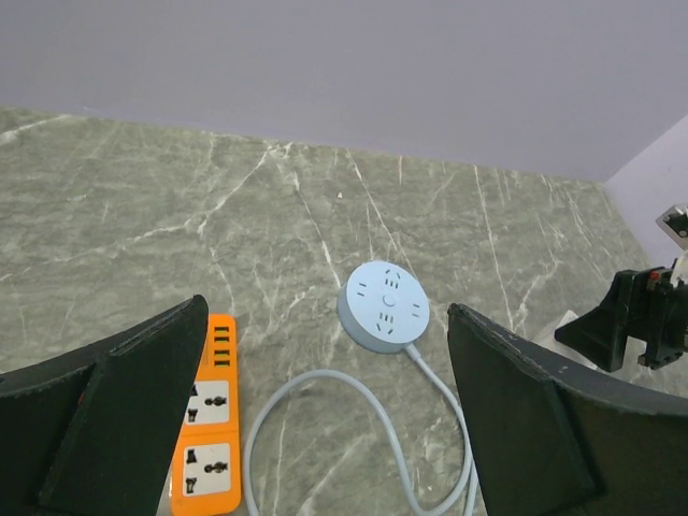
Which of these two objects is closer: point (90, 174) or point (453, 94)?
point (90, 174)

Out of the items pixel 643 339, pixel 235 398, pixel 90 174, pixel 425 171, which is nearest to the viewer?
pixel 235 398

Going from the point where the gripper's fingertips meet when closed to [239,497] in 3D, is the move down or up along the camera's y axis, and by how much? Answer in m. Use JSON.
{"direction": "down", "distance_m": 0.158}

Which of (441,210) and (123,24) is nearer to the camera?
(123,24)

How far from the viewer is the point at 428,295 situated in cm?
52.3

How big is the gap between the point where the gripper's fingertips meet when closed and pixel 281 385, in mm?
272

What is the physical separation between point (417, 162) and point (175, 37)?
0.380 meters

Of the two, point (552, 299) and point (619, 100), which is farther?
point (619, 100)

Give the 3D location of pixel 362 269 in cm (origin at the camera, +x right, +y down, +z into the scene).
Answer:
(2.3, 1.0, 47.1)

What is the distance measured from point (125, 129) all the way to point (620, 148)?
836 millimetres

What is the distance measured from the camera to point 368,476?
0.380 metres

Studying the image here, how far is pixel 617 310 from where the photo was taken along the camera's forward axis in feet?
1.298

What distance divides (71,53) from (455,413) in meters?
0.549

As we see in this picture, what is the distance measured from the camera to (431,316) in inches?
19.99

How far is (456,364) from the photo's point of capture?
138 millimetres

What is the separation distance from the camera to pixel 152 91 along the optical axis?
1.581ft

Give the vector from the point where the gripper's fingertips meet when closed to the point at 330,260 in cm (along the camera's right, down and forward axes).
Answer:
(-0.8, -1.8, 34.9)

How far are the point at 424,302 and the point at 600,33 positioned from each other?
1.422 feet

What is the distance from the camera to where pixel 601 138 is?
2.436ft

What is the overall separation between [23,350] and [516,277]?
0.575 meters

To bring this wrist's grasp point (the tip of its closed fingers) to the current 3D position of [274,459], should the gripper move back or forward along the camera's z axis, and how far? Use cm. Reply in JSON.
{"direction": "forward", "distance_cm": 21.1}

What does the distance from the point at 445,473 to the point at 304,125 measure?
45.2 cm

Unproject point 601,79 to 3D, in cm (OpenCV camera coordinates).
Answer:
(38.6, -27.1, 62.1)

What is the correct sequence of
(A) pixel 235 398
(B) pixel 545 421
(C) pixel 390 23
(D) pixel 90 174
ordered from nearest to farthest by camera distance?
(B) pixel 545 421
(A) pixel 235 398
(D) pixel 90 174
(C) pixel 390 23

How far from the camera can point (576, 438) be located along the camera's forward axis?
0.068m

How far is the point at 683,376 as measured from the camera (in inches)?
24.34

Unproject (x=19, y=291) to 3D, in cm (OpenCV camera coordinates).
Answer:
(-27.8, 2.7, 35.9)
